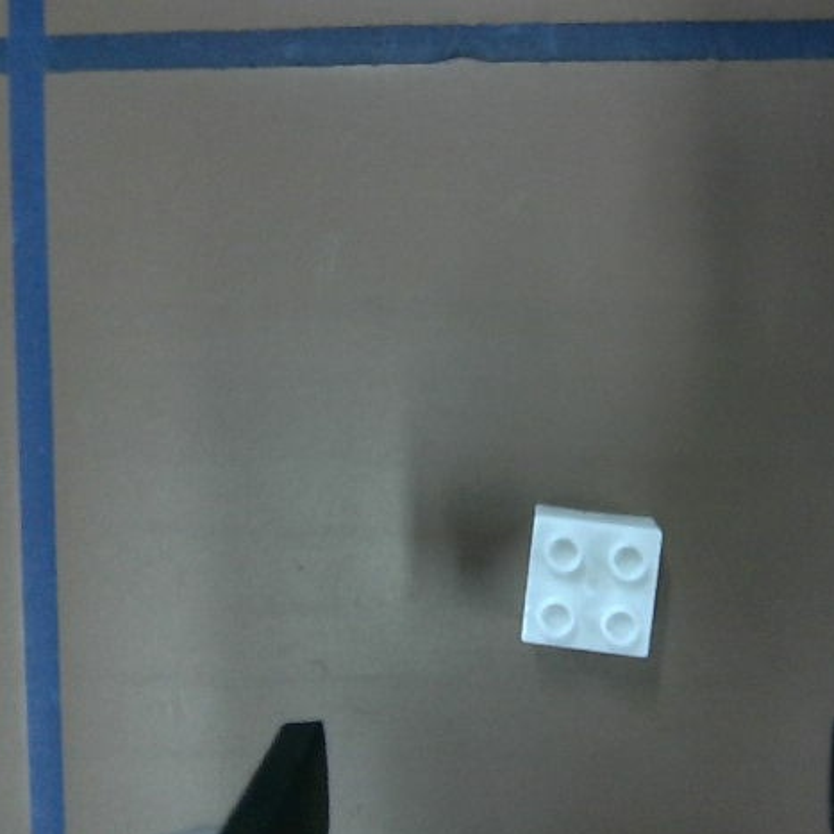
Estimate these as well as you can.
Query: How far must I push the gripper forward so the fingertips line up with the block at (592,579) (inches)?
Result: 1.8 inches or so.
